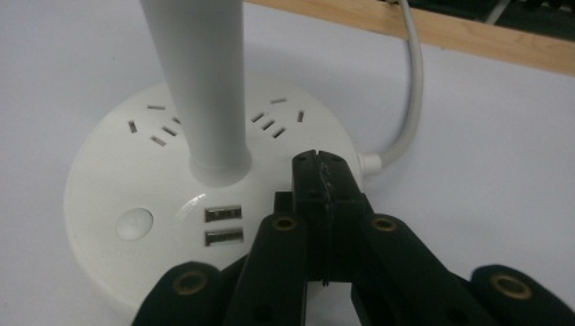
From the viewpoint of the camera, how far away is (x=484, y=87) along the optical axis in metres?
0.209

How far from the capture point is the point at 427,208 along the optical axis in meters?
0.148

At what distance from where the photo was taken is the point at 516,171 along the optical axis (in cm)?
16.6

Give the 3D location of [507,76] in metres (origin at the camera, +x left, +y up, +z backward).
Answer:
(-0.165, 0.064, -0.218)

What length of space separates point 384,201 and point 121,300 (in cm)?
11.8

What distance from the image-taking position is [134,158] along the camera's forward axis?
4.57 inches

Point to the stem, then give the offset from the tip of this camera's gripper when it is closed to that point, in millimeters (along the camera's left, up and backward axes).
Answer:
(200, 82), offset (31, 27, 37)

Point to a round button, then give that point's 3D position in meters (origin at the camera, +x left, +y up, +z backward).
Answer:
(134, 223), at (0.053, -0.021, -0.102)

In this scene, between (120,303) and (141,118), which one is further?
(141,118)

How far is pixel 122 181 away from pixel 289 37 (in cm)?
16.5

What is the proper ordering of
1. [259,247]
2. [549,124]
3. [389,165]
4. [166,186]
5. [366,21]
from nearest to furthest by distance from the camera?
[259,247] < [166,186] < [389,165] < [549,124] < [366,21]

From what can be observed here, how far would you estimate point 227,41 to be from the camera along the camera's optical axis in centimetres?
7.0

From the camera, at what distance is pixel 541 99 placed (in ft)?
0.674

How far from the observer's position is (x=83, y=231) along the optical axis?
9.9 centimetres

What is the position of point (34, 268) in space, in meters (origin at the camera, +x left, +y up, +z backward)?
(0.102, -0.042, -0.118)

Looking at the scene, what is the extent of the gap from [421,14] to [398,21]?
0.034 metres

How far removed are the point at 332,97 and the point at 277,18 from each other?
96mm

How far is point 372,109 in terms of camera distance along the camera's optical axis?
186 mm

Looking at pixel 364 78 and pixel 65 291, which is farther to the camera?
pixel 364 78
